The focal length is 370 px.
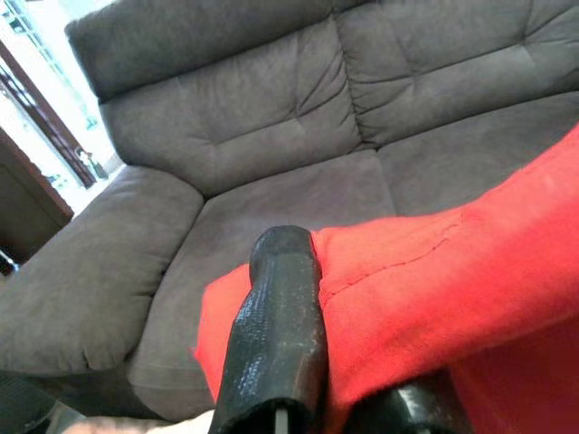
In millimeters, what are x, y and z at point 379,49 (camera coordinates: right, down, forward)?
(206, -384, 850)

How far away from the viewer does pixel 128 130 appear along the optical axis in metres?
0.97

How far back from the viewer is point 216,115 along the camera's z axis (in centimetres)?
92.9

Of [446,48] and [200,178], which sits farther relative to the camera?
[200,178]

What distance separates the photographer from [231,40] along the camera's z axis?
880 millimetres

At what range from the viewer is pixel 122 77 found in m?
0.94

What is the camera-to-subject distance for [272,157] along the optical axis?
36.75 inches

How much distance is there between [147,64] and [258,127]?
0.32 m

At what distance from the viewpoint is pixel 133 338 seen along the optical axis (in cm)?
63.3

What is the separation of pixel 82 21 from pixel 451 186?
0.95m

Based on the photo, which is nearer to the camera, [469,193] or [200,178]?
[469,193]

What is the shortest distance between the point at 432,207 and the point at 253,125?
0.50 meters

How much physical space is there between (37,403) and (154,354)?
17.98 inches

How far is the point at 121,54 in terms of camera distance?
2.974 feet

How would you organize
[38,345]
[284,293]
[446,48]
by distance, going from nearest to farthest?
[284,293], [38,345], [446,48]

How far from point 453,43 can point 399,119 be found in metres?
0.20

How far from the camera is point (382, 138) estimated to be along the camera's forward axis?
909 mm

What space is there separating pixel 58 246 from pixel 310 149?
59.6 centimetres

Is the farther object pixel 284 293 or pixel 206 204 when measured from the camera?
pixel 206 204

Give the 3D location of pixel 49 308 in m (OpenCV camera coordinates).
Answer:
(-0.398, 0.157, 0.597)

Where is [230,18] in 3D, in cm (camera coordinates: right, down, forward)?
(-14.2, -45.5, 85.0)

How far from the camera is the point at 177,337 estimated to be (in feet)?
2.03

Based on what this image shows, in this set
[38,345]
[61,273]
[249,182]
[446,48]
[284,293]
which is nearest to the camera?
[284,293]
